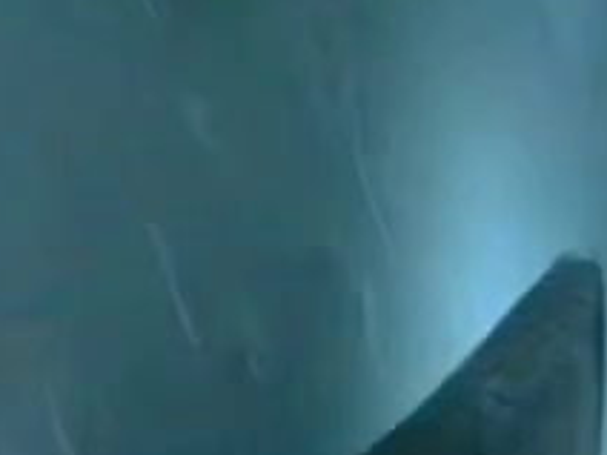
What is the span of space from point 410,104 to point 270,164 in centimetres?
3.1

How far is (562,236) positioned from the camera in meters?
0.20

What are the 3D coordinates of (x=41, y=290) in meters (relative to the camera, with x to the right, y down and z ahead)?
(-0.051, 0.012, 0.210)

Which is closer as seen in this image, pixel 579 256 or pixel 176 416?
pixel 579 256

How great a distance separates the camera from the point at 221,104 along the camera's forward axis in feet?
0.62

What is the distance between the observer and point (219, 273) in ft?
0.68

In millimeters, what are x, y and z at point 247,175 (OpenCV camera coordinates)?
(-10, -11, 195)

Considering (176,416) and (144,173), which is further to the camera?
(176,416)

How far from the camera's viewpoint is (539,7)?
0.569 ft

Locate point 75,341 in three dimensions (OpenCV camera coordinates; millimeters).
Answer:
(-46, 23, 216)

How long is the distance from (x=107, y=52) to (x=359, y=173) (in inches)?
2.07

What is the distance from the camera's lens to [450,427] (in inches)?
2.58

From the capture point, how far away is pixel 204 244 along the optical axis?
0.666 ft

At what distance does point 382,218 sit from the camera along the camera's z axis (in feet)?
0.65

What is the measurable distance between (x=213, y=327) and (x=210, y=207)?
29 mm

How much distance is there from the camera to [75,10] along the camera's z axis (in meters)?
0.18

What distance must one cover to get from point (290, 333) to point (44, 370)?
2.03 inches

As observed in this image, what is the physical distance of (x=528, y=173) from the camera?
0.19m

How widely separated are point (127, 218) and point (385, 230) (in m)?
0.05
